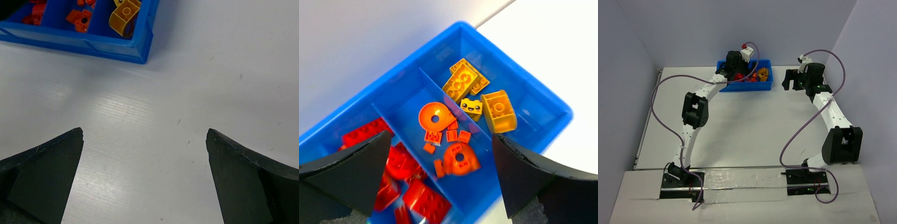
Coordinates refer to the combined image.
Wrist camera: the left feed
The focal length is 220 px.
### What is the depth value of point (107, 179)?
35.5 centimetres

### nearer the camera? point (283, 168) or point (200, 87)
point (283, 168)

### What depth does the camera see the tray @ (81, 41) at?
32.4 centimetres

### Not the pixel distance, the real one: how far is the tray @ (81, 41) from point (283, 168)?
31.5 centimetres

